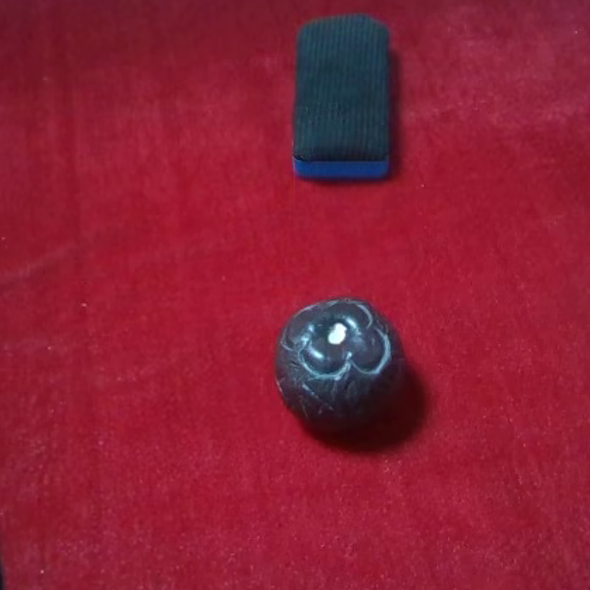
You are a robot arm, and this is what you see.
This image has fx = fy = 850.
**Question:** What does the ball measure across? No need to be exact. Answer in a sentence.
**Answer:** The real-world width of the ball is close to 2 in.

